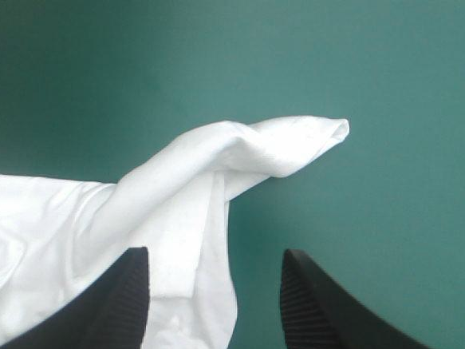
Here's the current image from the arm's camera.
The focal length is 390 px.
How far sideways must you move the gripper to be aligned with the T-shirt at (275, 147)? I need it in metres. right: 0.036 metres
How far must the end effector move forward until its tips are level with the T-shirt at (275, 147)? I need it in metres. 0.113 metres
